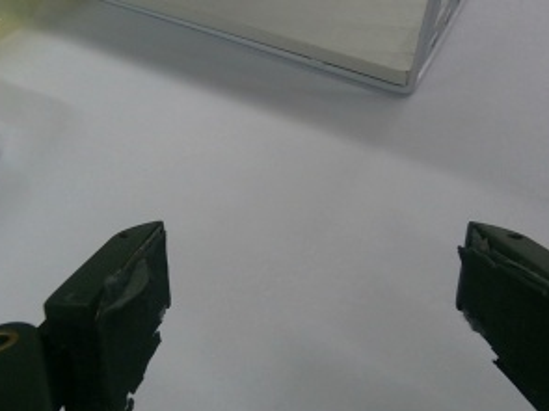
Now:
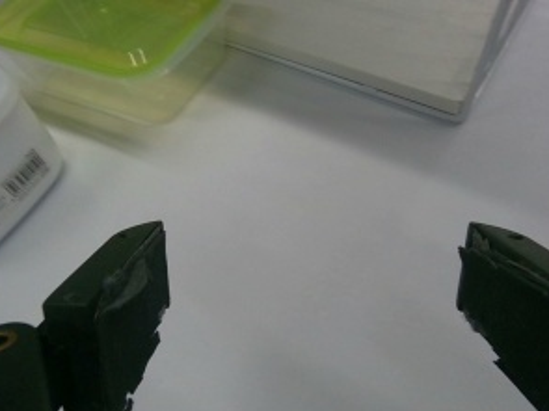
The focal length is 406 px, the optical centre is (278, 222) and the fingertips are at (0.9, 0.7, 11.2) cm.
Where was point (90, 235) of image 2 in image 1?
[26, 225]
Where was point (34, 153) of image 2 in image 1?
out of view
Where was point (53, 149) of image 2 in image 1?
out of view
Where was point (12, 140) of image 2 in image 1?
out of view
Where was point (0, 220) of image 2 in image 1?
out of view
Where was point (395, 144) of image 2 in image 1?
[342, 117]
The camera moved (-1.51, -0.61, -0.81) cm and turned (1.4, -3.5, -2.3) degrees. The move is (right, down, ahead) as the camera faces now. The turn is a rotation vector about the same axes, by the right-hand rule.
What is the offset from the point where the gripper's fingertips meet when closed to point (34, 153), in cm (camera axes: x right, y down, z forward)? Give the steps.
In image 1: out of view, so can't triangulate
Estimated depth ≈ 22.1 cm
Right of the camera = (x − centre x) × depth / focal length = (34 − 278) × 22.1 / 406 = -13.3 cm
Down from the camera = (y − centre y) × depth / focal length = (153 − 222) × 22.1 / 406 = -3.8 cm
Offset = (right, down, depth) − fingertips = (-13.3, -3.8, 22.1) − (0.9, 0.7, 11.2) = (-14.2, -4.5, 10.9) cm
Between the fingers? no
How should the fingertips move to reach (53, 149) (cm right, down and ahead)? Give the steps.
In image 1: out of view, so can't triangulate
Estimated depth ≈ 23.5 cm
Right of the camera ≈ -13.2 cm
Down from the camera ≈ -4.3 cm
Offset = (right, down, depth) − fingertips = (-13.2, -4.3, 23.5) − (0.9, 0.7, 11.2) = (-14.1, -5.0, 12.3) cm
Between the fingers? no
